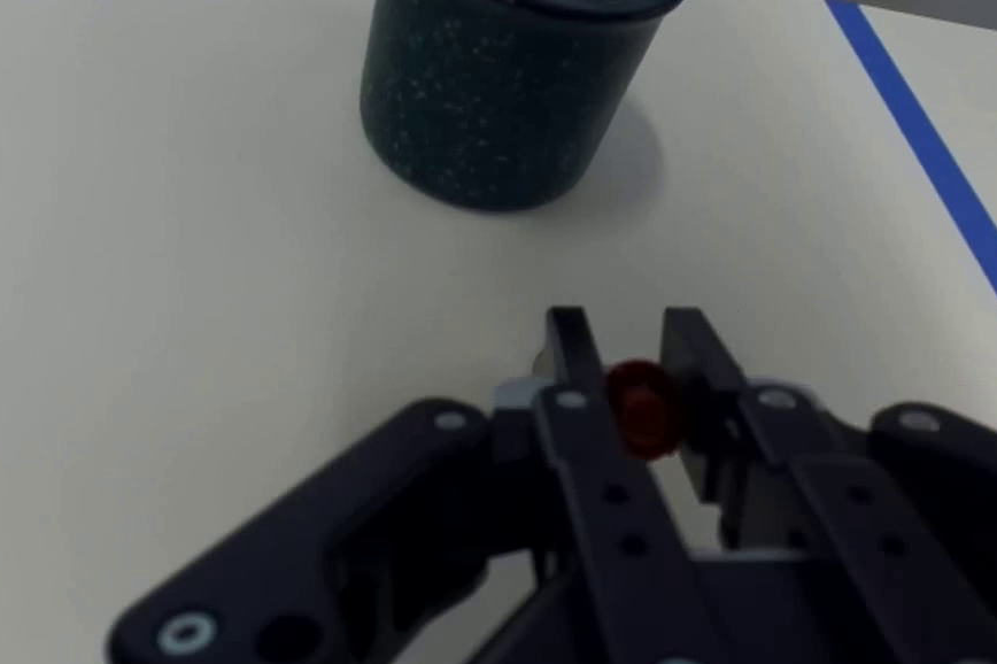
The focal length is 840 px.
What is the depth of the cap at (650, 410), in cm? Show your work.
True size ≈ 1.8 cm
Endpoints: (634, 360), (665, 455)
Size in pixels = √((665 − 634)² + (455 − 360)²) = 100 px
Depth = focal length × true size / size in pixels = 840 × 1.8 / 100 = 15.1 cm
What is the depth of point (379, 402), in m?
0.246
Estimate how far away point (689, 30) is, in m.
0.427
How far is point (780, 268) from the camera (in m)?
0.329
